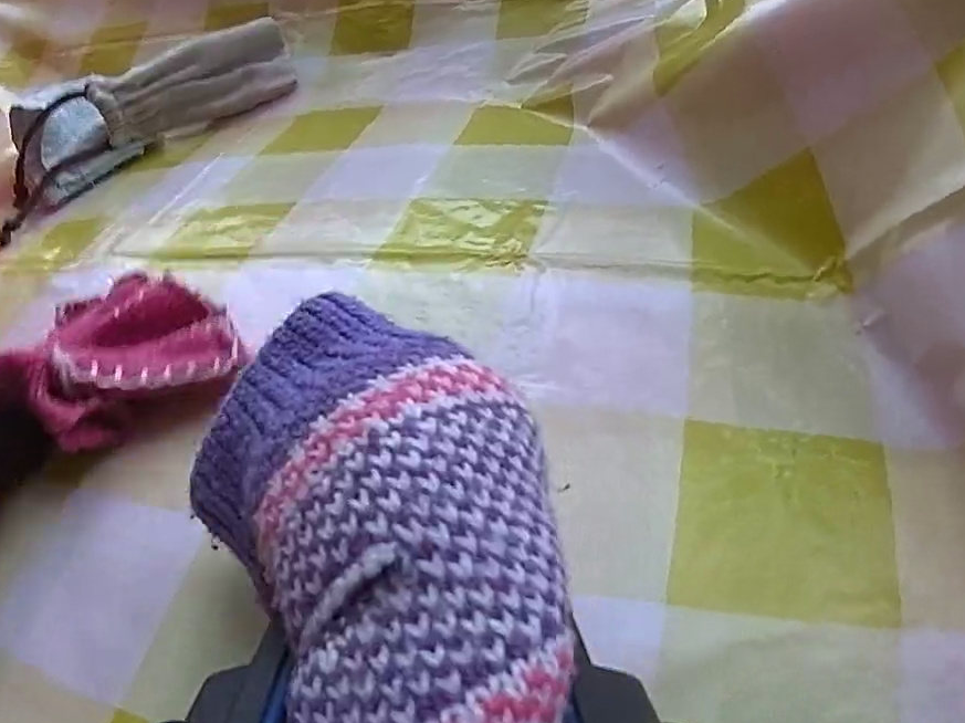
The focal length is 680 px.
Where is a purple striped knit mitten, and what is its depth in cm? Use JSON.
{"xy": [402, 585], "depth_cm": 9.1}
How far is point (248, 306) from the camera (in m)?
0.238
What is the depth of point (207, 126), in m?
0.394
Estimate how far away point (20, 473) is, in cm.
19.7
